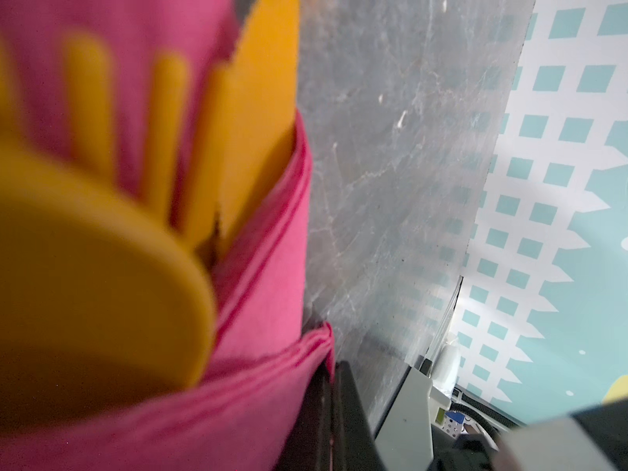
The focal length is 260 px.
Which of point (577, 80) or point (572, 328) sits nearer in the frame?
point (577, 80)

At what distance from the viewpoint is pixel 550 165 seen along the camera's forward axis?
376mm

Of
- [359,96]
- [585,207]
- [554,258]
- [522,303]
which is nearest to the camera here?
[359,96]

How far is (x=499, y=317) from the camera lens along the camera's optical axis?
50.1 cm

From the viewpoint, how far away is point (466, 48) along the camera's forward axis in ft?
0.43

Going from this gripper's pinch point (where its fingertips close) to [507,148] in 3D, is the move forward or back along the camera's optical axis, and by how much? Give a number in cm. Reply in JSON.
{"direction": "forward", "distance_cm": 30.8}

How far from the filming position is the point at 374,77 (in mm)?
73

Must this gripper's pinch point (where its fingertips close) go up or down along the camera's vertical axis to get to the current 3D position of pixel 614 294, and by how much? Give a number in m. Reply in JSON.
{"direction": "down", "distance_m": 0.038}

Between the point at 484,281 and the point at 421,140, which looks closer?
the point at 421,140

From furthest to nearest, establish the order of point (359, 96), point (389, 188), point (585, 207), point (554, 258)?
point (554, 258) → point (585, 207) → point (389, 188) → point (359, 96)

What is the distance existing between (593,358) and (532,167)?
324 mm

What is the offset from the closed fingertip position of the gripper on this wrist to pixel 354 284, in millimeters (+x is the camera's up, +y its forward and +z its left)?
(30, 8, -11)

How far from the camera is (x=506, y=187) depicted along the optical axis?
1.387ft

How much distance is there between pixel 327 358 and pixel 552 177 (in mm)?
479

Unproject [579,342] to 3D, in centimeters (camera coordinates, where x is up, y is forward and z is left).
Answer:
(-17.1, 42.8, -45.7)

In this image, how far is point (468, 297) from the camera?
0.53 meters

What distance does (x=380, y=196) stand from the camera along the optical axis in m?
0.10

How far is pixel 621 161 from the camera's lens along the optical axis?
327 millimetres

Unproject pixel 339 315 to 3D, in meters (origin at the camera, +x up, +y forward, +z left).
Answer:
(-0.028, 0.100, -0.010)

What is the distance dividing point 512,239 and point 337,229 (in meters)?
0.50

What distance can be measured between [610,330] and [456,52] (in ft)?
1.76

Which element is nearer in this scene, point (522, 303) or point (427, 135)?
point (427, 135)

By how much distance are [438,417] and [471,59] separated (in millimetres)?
315

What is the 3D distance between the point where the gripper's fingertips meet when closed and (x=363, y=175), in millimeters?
68

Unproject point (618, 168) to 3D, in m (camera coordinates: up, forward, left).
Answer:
(0.086, 0.331, -0.417)

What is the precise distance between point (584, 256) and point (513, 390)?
1.015 ft

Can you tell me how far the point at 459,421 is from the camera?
0.948 feet
